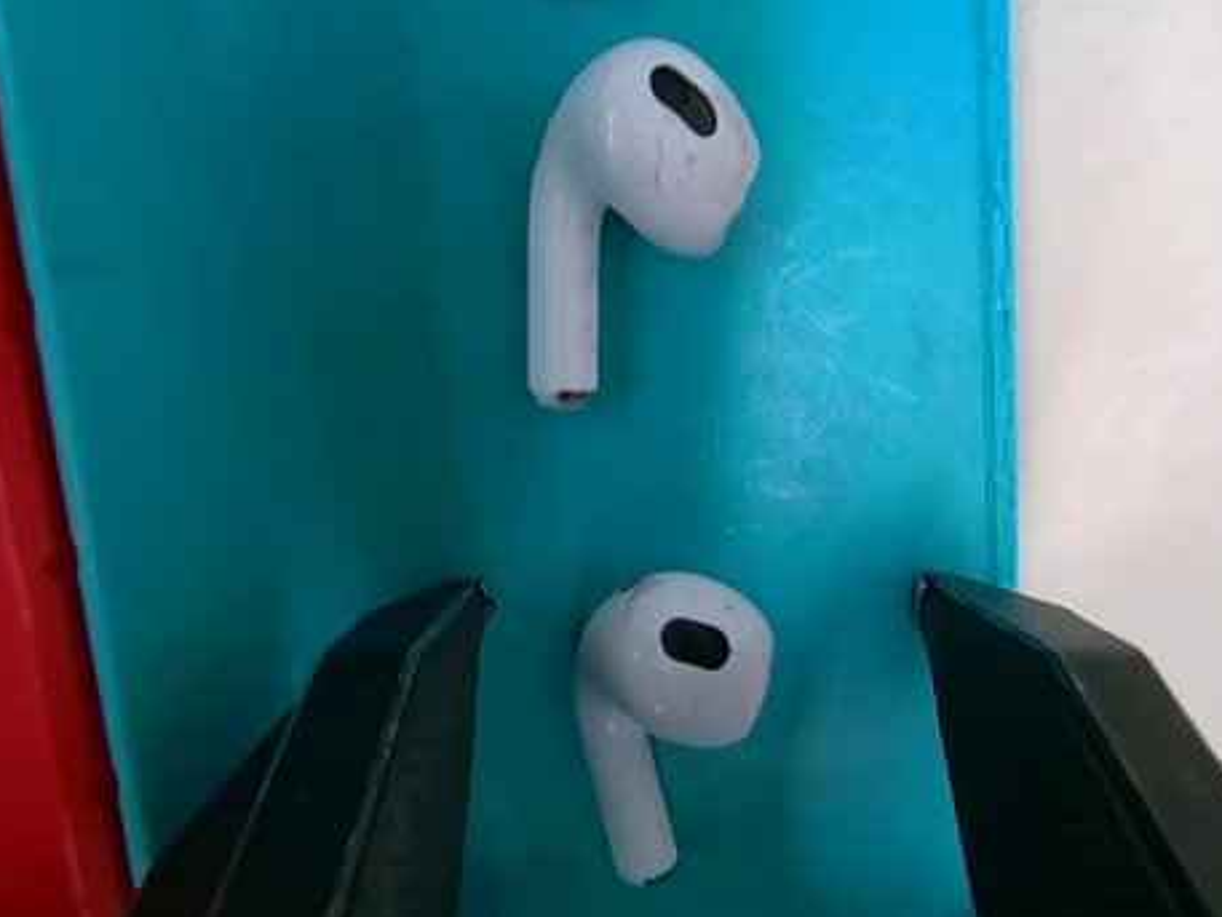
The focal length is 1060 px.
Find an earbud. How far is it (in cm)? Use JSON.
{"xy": [672, 677], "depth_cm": 9.6}
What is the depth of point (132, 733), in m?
0.073
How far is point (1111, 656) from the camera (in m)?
0.074
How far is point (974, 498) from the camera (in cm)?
10.5
